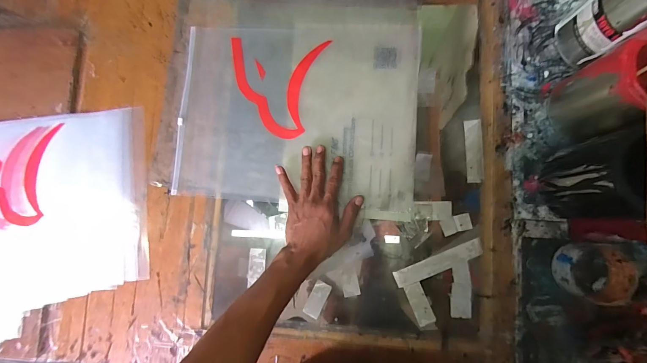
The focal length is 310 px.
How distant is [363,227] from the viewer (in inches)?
41.93

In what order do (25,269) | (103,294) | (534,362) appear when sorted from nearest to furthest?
(534,362), (103,294), (25,269)

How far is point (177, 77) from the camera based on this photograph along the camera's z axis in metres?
0.549

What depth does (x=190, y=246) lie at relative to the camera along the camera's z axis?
1.711ft

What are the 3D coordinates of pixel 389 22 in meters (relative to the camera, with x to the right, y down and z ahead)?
(0.109, -0.265, 0.519)

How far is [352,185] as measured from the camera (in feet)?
1.658

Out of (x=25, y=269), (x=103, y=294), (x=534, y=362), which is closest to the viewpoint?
(x=534, y=362)

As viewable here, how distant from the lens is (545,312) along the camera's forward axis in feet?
1.497

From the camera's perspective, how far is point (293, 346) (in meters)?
0.486

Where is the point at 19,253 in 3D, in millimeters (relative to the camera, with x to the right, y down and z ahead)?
(-787, 185, 809)

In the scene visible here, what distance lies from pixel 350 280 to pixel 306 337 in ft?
0.364

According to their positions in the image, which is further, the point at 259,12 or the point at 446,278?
the point at 259,12

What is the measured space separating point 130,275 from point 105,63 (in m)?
0.379

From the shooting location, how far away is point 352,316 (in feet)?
3.275

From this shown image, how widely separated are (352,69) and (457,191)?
0.371m

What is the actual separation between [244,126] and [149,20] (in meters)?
0.270

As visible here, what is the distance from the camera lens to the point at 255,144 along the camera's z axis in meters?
0.519

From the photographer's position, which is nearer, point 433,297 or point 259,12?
point 433,297

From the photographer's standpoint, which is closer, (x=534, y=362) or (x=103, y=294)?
(x=534, y=362)

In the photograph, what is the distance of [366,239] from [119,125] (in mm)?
772

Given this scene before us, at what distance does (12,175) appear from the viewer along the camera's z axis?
1.737 feet

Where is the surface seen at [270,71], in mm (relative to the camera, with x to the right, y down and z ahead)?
(-90, -187, 534)

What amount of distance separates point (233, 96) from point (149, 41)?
191mm
